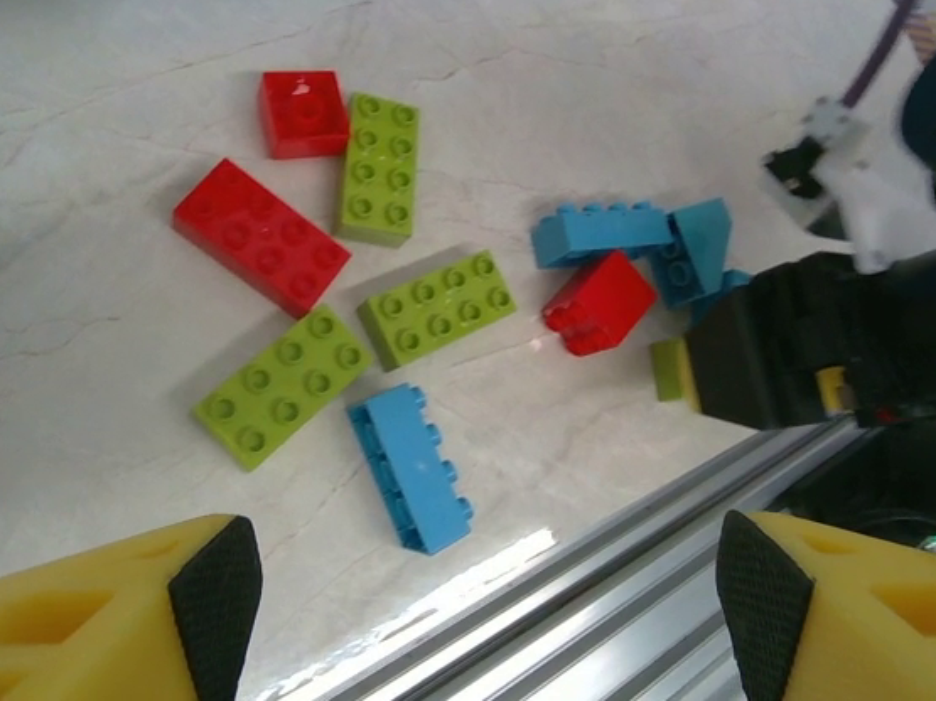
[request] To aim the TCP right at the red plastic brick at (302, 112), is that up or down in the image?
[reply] Up.
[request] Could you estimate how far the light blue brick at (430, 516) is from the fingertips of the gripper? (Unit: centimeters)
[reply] Roughly 16.5 centimeters.
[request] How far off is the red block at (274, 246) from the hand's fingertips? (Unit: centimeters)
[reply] Roughly 19.7 centimeters.
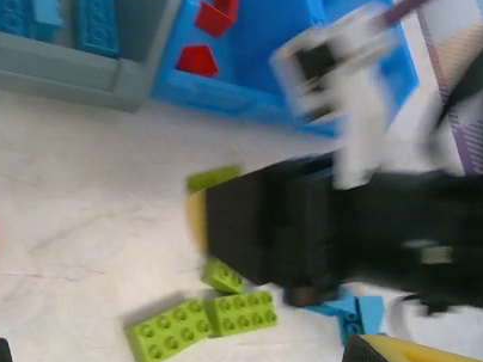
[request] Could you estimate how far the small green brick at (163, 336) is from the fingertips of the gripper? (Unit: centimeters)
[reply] Roughly 27.0 centimeters.
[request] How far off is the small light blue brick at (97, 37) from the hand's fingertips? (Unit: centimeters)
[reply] Roughly 35.2 centimeters.
